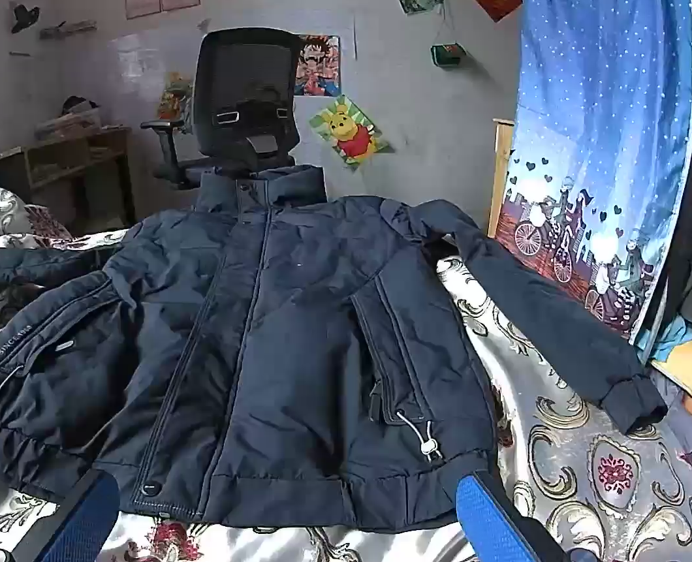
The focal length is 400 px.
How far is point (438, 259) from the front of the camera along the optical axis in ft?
1.735

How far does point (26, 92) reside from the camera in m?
1.332

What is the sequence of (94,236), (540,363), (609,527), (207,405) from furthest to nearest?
(94,236) > (540,363) > (207,405) > (609,527)

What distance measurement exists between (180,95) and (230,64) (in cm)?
93.1

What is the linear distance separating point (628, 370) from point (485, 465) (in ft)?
0.659

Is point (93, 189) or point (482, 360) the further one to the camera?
point (93, 189)

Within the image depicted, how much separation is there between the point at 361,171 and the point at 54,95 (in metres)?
1.801

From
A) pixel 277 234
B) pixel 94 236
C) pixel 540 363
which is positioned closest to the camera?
pixel 540 363

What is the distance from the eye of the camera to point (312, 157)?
217.8 cm

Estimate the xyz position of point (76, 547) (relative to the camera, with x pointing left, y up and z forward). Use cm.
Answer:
(6.3, -6.1, 6.2)

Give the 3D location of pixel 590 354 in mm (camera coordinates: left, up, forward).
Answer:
(-245, -59, 341)

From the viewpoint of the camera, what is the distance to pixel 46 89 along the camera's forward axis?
1.515 metres

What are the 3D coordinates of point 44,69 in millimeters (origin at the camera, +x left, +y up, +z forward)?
(1484, 1238, 1462)

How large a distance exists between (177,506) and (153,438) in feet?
0.174

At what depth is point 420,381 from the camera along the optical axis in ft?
1.105

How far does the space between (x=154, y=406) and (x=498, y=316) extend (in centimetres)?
35.7

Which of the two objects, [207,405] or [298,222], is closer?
[207,405]

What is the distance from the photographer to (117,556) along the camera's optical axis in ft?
0.577

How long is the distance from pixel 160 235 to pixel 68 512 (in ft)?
1.990

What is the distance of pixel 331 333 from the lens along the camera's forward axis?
378mm

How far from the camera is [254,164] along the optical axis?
52.43 inches

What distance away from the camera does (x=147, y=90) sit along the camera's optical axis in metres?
1.837

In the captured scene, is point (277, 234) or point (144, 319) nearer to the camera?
point (144, 319)
